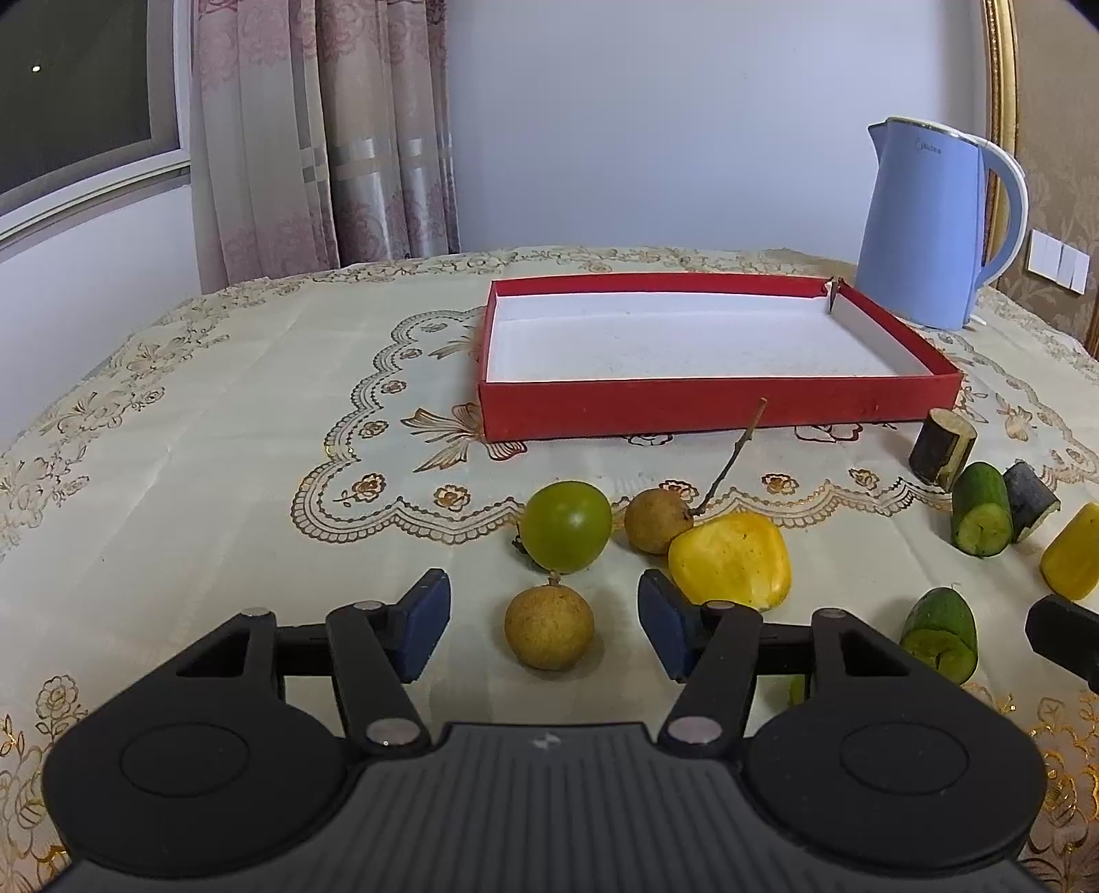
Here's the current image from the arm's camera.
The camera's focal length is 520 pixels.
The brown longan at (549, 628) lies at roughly 15.2 centimeters from the camera.
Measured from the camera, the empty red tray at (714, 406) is 25.9 centimeters away.
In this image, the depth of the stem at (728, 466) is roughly 24.1 centimeters.
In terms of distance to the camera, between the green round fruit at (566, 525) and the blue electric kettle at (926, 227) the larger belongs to the blue electric kettle.
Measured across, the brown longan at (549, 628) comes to 2.9 centimeters.
